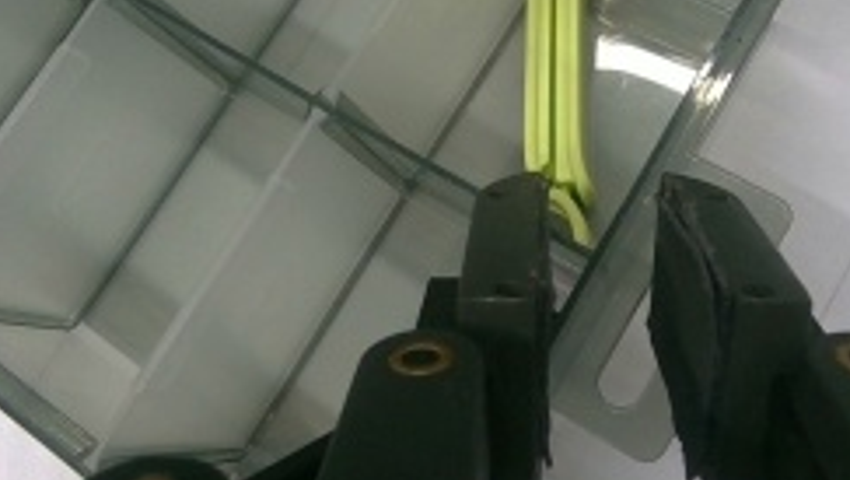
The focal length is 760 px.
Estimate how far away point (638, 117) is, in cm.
14.9
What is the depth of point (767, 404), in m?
0.07
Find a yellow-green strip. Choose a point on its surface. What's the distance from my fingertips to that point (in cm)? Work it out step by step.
Where the fingertips would meet: at (600, 268), depth: about 11.2 cm
Yellow-green strip: at (557, 47), depth: about 14.0 cm
Forward = object depth - fingertip depth = 14.0 - 11.2 = 2.8 cm
Right of the fingertips: about -0.6 cm
Down from the fingertips: about -3.9 cm
Straight-line distance = sqrt(forward^2 + right^2 + down^2) = sqrt(2.8^2 + (-0.6)^2 + (-3.9)^2) = 4.8 cm
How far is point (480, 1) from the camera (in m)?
0.14
